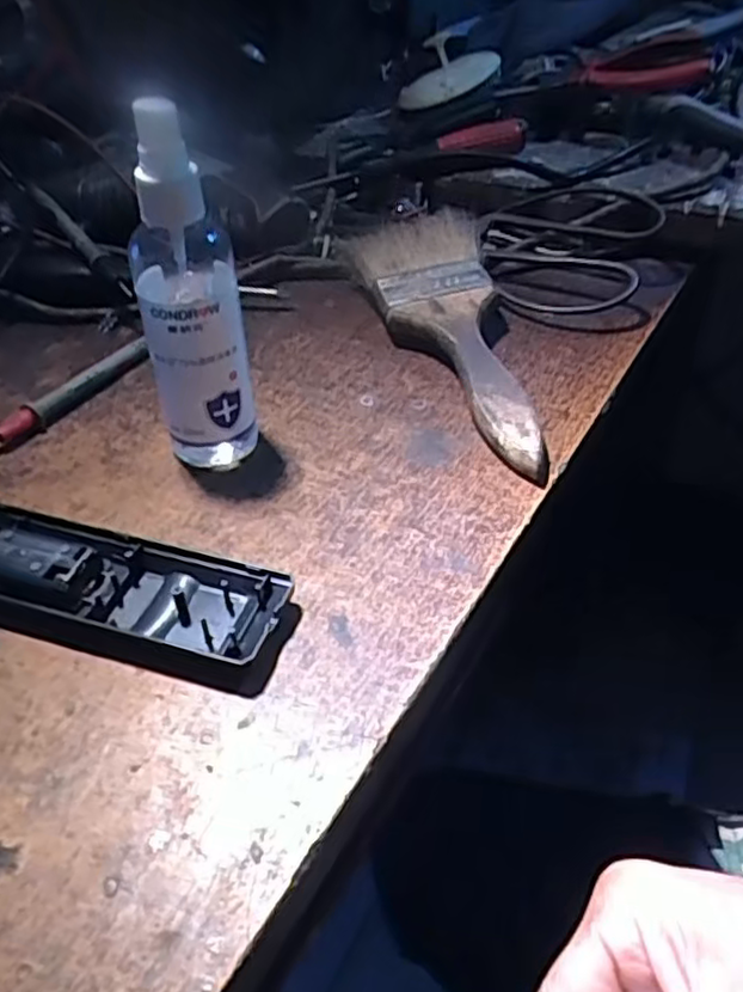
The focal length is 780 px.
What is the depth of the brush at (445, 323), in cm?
38.4
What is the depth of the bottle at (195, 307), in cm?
30.1
